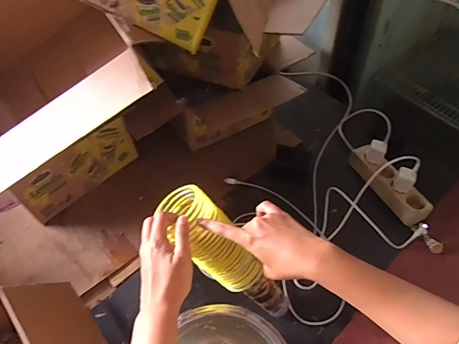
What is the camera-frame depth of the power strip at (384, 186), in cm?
75.4
